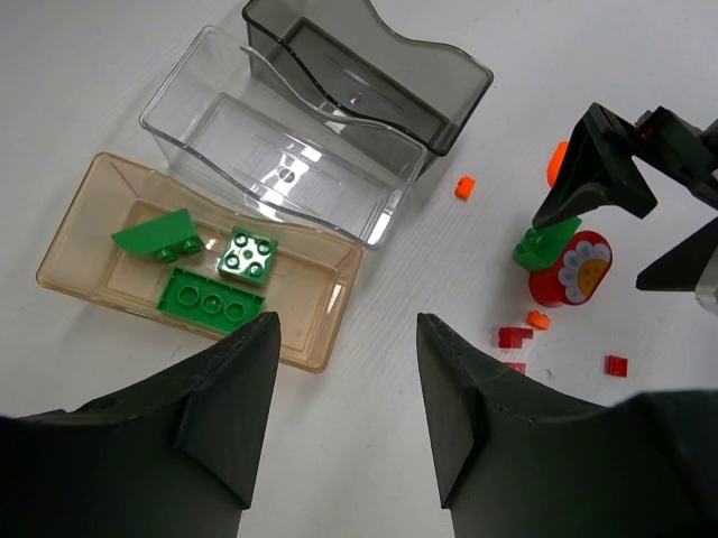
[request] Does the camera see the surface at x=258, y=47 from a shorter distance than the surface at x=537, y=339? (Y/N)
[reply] Y
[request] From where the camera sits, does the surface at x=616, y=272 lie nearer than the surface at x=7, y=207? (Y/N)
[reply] N
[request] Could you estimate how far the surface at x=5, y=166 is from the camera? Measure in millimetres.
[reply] 290mm
